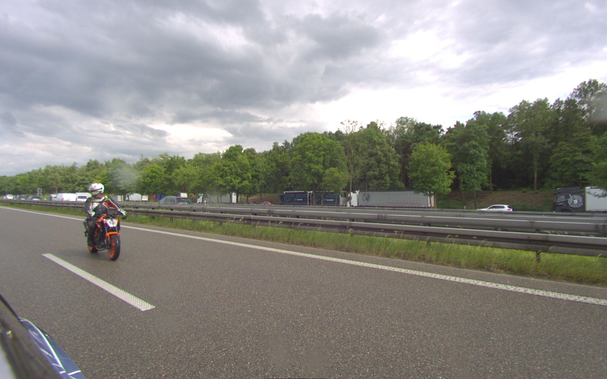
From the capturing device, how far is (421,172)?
124 ft

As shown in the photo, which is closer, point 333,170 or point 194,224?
point 194,224

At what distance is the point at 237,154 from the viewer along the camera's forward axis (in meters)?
62.1

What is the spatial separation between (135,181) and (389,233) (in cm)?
8386

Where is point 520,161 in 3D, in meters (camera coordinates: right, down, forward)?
(49.29, -5.81, 69.99)

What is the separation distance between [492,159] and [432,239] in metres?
70.7

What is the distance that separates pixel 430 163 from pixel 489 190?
3955cm

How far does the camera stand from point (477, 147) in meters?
55.6

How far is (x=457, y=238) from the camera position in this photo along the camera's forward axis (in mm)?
6413

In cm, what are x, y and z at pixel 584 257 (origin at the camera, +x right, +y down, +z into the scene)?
(526, 125, 581)

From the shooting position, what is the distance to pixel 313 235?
8.69m

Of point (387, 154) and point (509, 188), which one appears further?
point (509, 188)

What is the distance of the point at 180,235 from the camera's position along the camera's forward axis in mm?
10908

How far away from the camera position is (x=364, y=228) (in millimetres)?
7844

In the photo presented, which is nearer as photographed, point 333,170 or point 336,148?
point 333,170

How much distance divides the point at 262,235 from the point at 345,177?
32222 millimetres

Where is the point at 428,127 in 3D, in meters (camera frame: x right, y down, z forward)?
(30.67, -13.92, 74.32)

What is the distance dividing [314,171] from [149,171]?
2063 inches

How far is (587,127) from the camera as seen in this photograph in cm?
5799

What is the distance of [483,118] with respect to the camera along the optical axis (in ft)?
204

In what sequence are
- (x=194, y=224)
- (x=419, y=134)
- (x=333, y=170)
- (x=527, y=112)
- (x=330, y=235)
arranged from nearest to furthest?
(x=330, y=235) → (x=194, y=224) → (x=333, y=170) → (x=527, y=112) → (x=419, y=134)

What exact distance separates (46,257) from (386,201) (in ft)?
179

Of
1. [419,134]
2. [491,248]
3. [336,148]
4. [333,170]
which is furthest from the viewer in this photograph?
[419,134]
